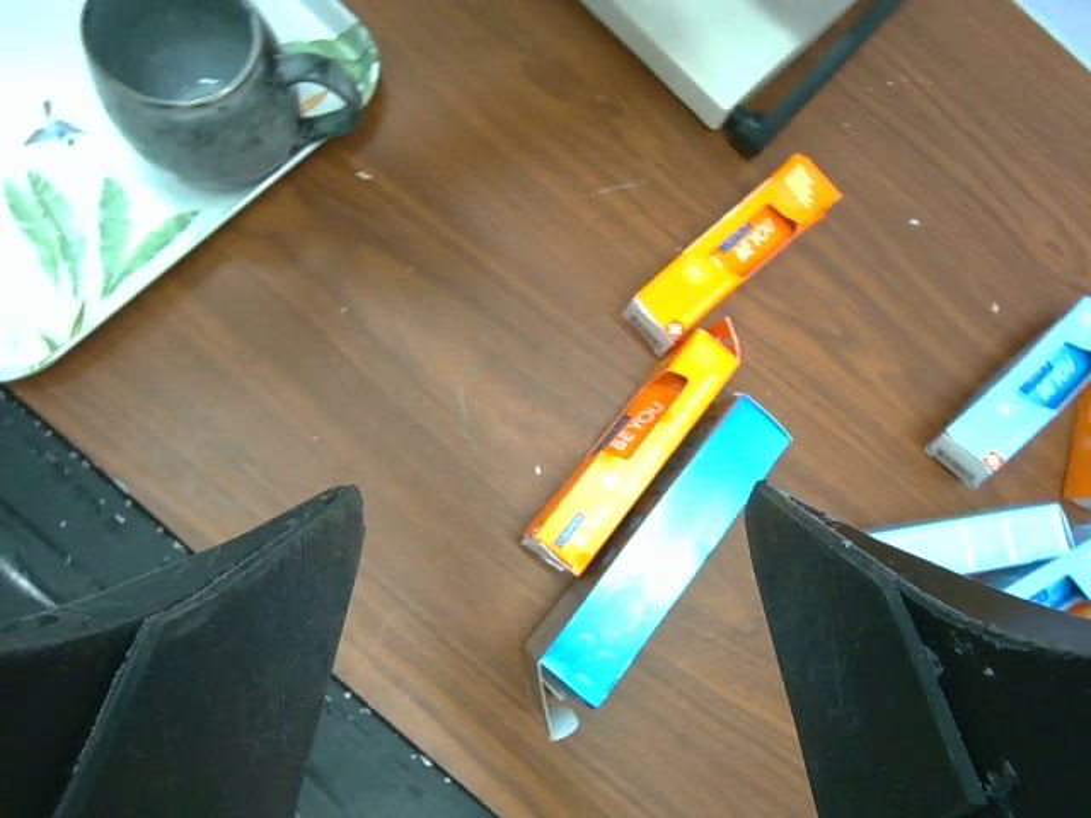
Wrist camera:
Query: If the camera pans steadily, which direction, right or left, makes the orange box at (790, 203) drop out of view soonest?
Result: left
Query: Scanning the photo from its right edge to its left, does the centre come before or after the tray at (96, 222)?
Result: before
